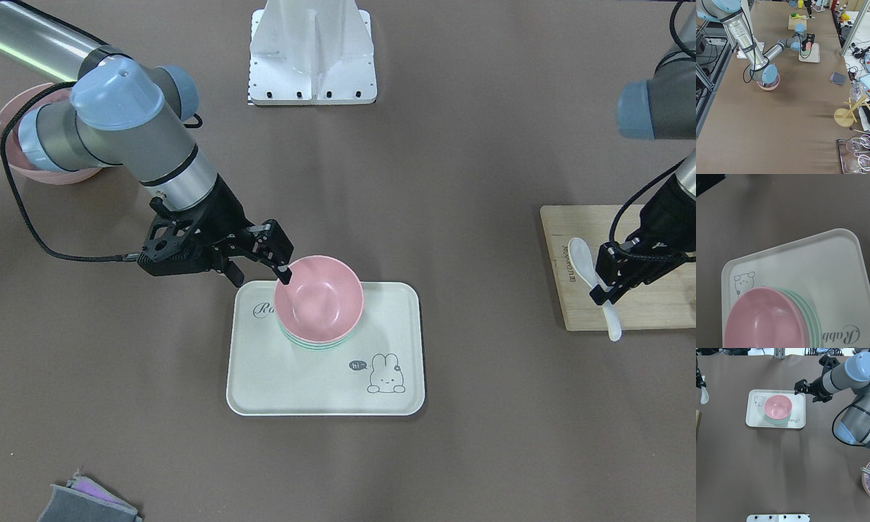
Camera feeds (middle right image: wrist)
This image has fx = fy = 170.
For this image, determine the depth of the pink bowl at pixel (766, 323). ~12.2 inches.
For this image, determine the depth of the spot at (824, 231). ~12.2 inches.
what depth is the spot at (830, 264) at ~11.5 inches.
